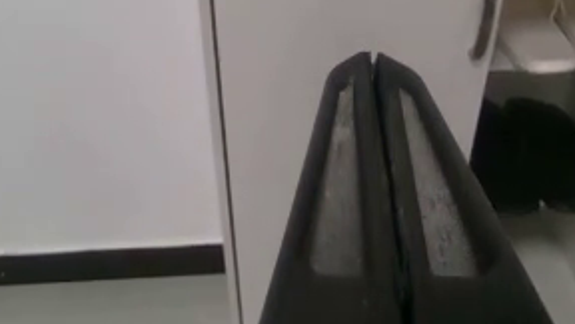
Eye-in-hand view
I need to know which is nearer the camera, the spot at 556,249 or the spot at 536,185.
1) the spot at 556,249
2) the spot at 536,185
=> 2)
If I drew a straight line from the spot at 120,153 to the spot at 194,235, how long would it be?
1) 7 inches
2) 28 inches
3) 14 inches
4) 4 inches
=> 1)
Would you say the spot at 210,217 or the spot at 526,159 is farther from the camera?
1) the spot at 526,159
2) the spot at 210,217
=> 2)
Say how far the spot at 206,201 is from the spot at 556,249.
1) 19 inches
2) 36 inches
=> 1)
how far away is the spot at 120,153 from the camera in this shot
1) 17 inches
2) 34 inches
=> 2)
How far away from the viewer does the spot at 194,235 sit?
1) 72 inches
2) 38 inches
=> 2)
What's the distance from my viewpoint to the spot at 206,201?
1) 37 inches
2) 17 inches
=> 1)
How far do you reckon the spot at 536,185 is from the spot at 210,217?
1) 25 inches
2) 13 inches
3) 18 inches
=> 3)
